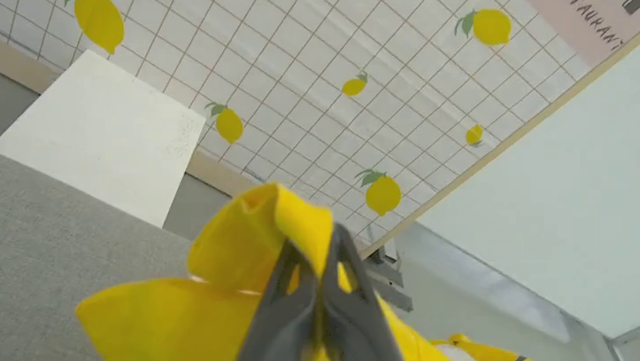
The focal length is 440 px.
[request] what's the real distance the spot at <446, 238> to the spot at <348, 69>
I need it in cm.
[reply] ~71.5 cm
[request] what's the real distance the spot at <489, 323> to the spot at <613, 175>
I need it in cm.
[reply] ~52.5 cm
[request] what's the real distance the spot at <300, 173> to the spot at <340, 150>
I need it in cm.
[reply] ~9.6 cm
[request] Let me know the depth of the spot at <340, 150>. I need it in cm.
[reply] ~82.5 cm
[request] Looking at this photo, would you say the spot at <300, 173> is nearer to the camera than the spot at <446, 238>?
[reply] Yes
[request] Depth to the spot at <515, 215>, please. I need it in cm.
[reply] ~119.3 cm
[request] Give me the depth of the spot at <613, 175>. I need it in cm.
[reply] ~109.4 cm
